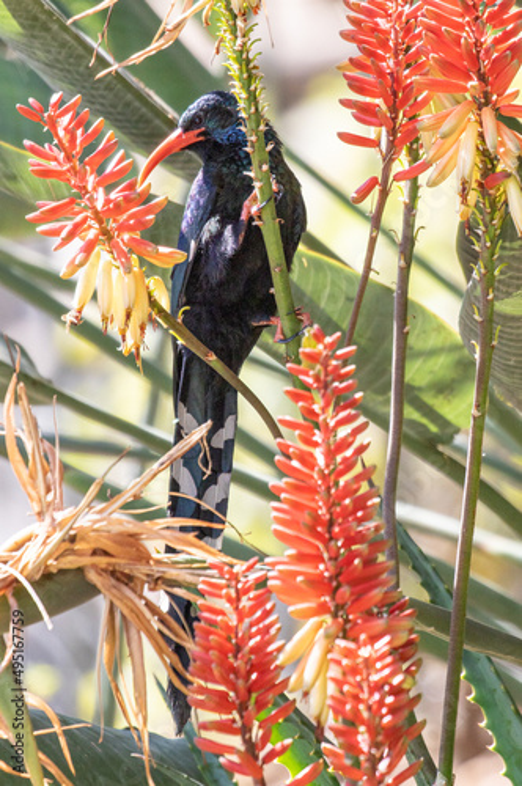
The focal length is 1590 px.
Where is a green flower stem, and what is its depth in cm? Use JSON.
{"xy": [398, 365], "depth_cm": 84.6}
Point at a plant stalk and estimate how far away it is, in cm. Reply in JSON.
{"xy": [467, 500], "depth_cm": 80.4}
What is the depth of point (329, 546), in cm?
67.6
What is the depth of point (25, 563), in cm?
75.0
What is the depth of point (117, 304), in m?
0.850
